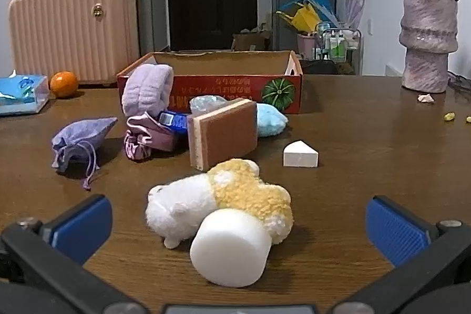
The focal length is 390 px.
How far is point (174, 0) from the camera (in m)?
5.058
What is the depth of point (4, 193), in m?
0.420
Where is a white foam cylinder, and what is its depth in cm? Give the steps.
Location: (229, 250)
Endpoints: (194, 238), (267, 258)
Size in pixels = √((267 − 194)² + (258 − 238)²) = 76 px
Real size ≈ 5.7 cm
Depth = focal length × real size / size in pixels = 390 × 5.7 / 76 = 29.2 cm
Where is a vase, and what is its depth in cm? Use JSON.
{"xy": [430, 5], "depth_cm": 72.9}
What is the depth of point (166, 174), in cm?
48.2
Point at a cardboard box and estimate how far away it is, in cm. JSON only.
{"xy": [261, 76], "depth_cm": 66.2}
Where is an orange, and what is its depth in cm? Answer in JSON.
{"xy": [62, 83], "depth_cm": 78.5}
